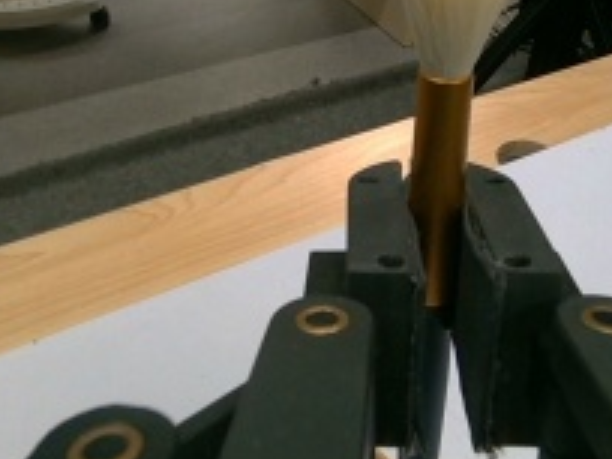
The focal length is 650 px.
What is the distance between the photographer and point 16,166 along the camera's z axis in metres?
1.355

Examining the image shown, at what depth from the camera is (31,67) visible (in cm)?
161.1

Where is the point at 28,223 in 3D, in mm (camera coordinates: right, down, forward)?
(-512, -14, 1247)

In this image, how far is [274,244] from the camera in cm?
40.8

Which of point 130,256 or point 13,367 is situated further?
point 130,256

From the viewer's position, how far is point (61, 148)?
54.97 inches

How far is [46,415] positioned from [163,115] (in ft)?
4.046

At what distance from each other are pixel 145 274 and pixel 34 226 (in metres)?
0.943

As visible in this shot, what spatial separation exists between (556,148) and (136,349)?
1.018 ft

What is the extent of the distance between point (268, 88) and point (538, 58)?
0.661m

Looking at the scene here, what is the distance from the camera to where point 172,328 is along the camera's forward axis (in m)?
0.341

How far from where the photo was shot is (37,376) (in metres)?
0.324

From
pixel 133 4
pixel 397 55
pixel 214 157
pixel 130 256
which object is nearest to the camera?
pixel 130 256

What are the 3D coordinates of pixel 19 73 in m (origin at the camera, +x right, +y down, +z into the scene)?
(-0.690, -0.381, 1.597)

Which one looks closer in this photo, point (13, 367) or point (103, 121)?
point (13, 367)

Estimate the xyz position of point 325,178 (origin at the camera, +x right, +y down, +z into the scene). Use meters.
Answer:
(0.015, -0.036, 0.454)

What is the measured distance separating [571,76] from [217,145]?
956 millimetres

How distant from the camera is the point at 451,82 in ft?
0.278

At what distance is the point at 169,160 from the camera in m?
1.368

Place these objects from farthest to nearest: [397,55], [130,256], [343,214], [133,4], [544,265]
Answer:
[133,4] → [397,55] → [343,214] → [130,256] → [544,265]

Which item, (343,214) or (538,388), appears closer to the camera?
(538,388)

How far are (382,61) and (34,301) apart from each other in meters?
1.405

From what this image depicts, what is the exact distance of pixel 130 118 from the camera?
1.470 m
